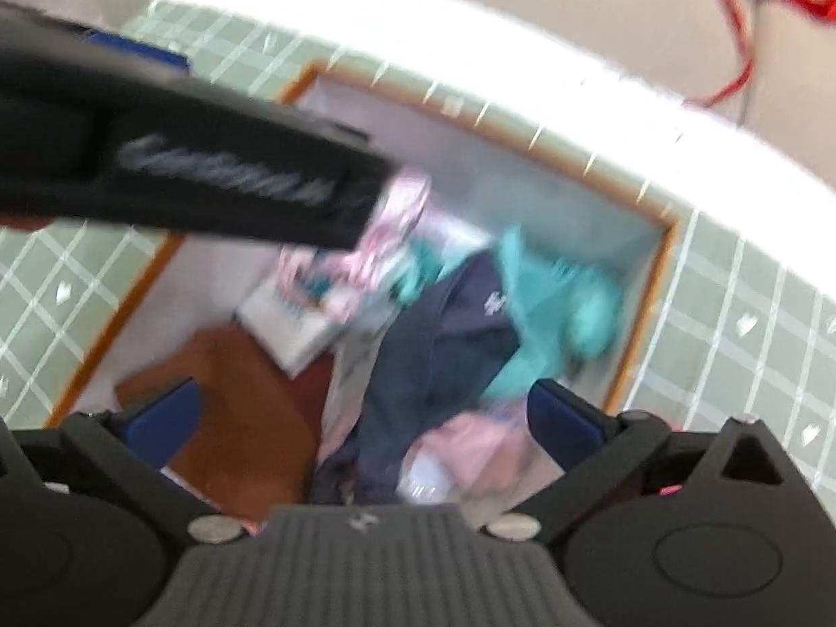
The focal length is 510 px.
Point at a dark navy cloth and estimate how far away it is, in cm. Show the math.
Location: (446, 345)
Edge pixels: (377, 359), (454, 415)
Apparent span = sqrt((454 - 377)**2 + (415 - 359)**2) = 95 px
Physical span ~ 5.2 cm
Depth = focal length * physical span / apparent span = 510 * 5.2 / 95 = 27.9 cm
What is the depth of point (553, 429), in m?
0.119
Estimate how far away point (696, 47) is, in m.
0.411
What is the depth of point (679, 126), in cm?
36.8
